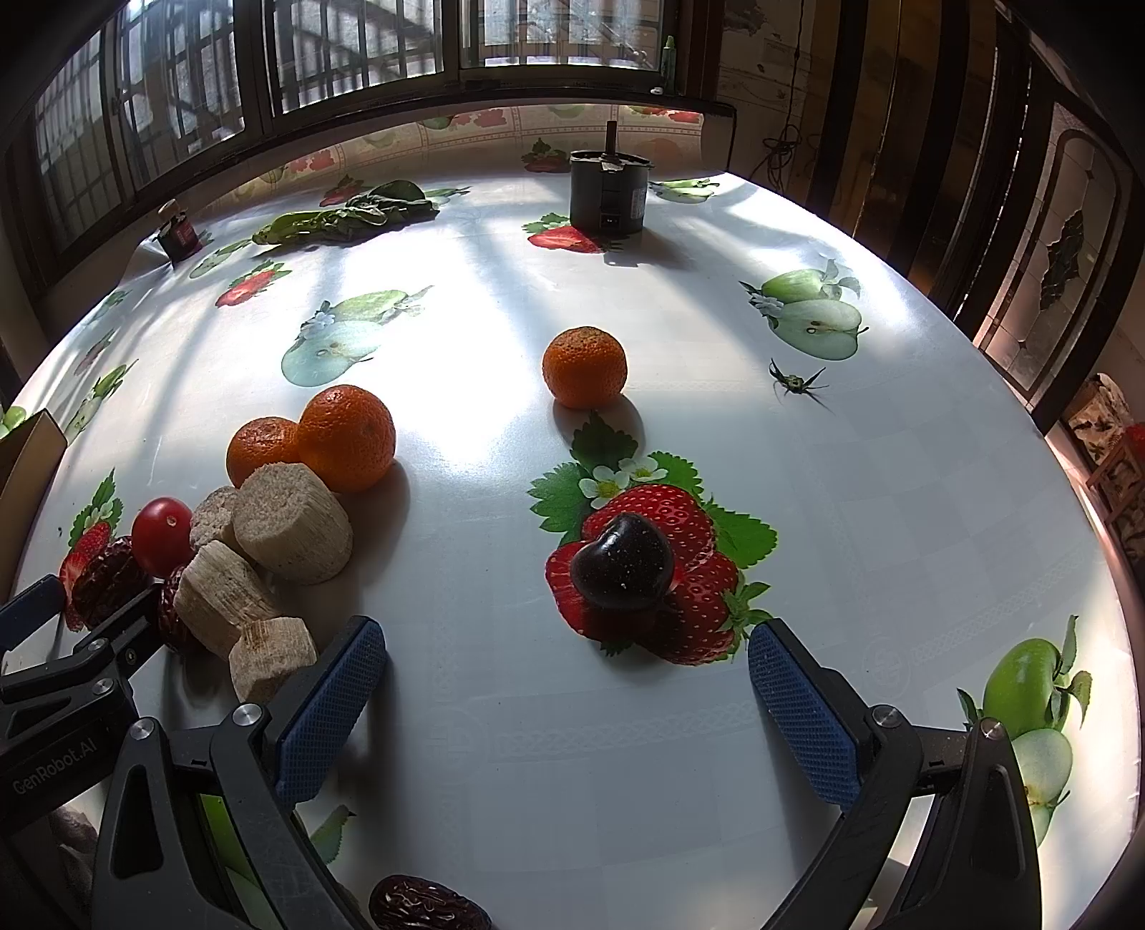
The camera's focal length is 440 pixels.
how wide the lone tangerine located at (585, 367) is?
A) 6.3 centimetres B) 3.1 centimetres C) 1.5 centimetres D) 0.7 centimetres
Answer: B
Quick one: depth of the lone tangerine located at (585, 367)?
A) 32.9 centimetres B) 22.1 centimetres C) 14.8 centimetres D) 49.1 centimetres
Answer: C
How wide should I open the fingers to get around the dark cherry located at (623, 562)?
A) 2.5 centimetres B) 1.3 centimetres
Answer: A
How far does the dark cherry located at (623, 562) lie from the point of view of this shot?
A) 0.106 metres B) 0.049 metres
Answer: A
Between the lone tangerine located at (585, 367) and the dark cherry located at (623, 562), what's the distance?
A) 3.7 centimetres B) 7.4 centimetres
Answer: B
